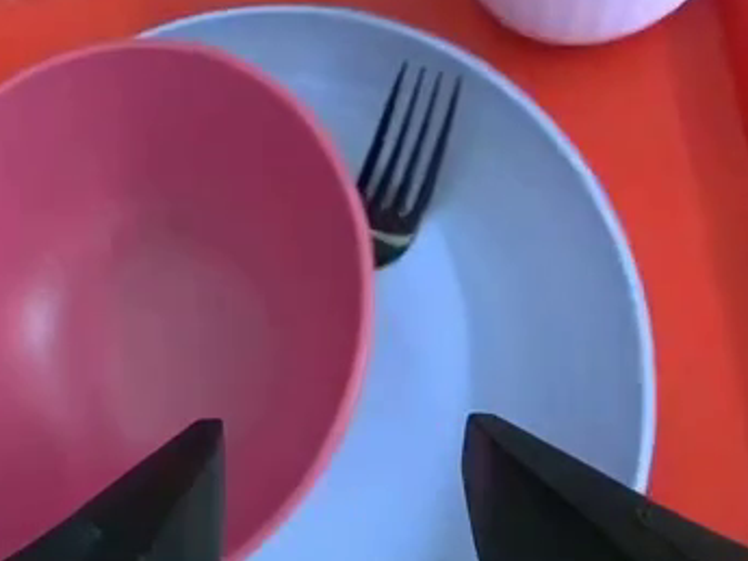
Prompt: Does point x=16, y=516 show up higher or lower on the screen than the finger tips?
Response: lower

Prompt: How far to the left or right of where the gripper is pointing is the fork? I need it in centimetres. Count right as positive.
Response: 2.9

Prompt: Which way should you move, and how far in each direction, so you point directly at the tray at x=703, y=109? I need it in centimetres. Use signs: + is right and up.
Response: 12.7, 4.3

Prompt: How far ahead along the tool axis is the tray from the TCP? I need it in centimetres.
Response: 13.8

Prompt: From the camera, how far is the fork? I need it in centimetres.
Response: 23.3

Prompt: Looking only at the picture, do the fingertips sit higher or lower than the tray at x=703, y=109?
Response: lower

